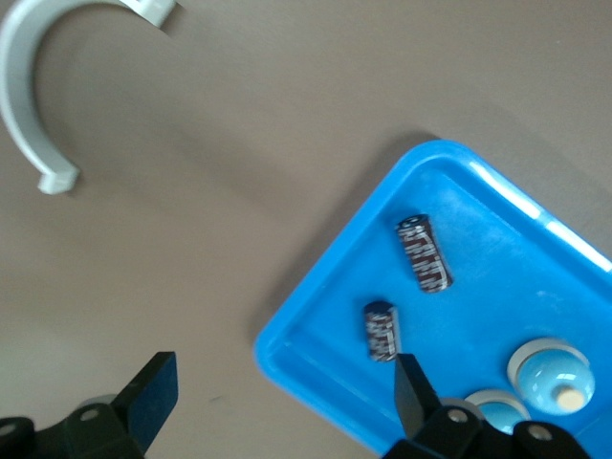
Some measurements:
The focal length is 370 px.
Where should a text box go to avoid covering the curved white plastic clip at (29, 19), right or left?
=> Right
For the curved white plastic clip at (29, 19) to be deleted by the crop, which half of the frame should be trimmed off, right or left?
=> Left
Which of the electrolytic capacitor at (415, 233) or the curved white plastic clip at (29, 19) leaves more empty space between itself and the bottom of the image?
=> The curved white plastic clip
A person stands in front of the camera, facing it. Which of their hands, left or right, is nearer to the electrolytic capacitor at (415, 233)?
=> Left
